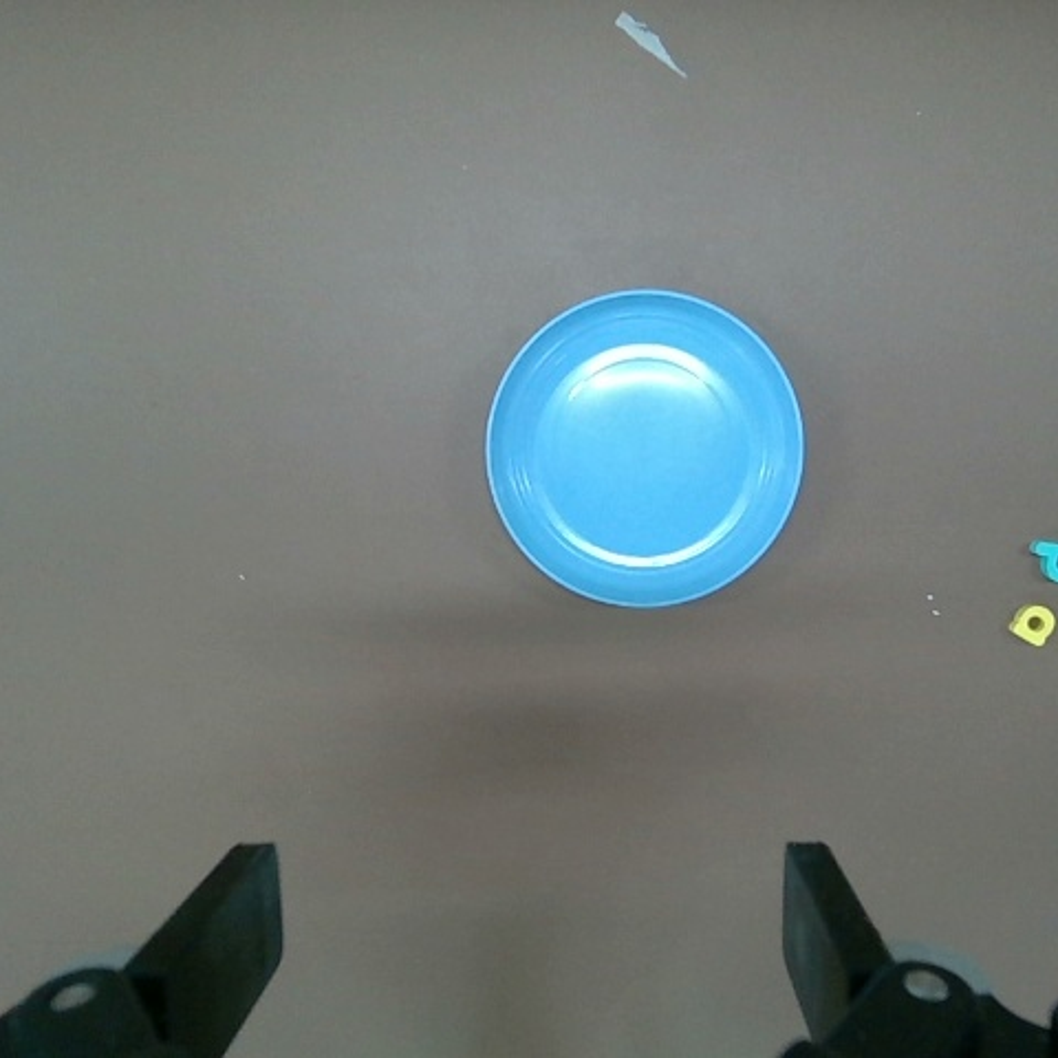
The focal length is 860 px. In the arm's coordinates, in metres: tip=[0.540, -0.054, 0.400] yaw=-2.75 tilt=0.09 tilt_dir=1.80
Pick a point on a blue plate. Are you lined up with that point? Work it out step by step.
Blue plate: at (642, 446)
Where the gripper would land: (581, 527)
Error right in the image ≈ 0.040 m
Error up in the image ≈ 0.053 m
Image right, in the arm's axes = (cos(yaw), sin(yaw)) = (cos(-2.75), sin(-2.75)) = (-0.924, -0.382)
Image up, in the arm's axes = (-sin(yaw), cos(yaw)) = (0.382, -0.924)
Move = error right × image right + error up × image up = 0.040 × (-0.924, -0.382) + 0.053 × (0.382, -0.924) = (-0.017, -0.064) m
Target = tip + move = (0.540, -0.054) + (-0.017, -0.064) = (0.523, -0.118) m
Distance to move = √((-0.017)² + (-0.064)²) = 0.066 m
Lined up (within 0.02 m)? 0.066 ≥ 0.02, so no
